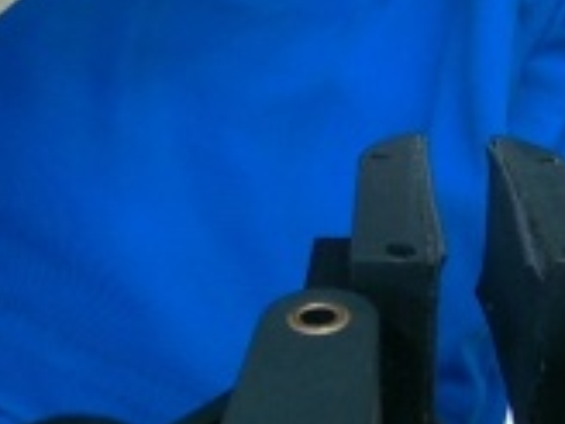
closest to cam between the point at column 346, row 353 and the cloth seen at column 180, row 112?
A) the point at column 346, row 353
B) the cloth seen at column 180, row 112
A)
closest to cam between the point at column 101, row 401 and the point at column 521, row 184?
A) the point at column 101, row 401
B) the point at column 521, row 184
B)
closest to cam between the point at column 346, row 329 and the point at column 294, row 143?
A) the point at column 346, row 329
B) the point at column 294, row 143
A)
closest to cam between the point at column 187, row 325 and the point at column 353, row 129?
A) the point at column 187, row 325
B) the point at column 353, row 129
A)
Measure the point at column 294, row 143 to the cloth seen at column 180, row 112, straight line.
0.03m
In the actual world, the point at column 101, row 401 is how far from the point at column 353, row 129?
A) 0.09m
B) 0.13m
C) 0.06m
A)
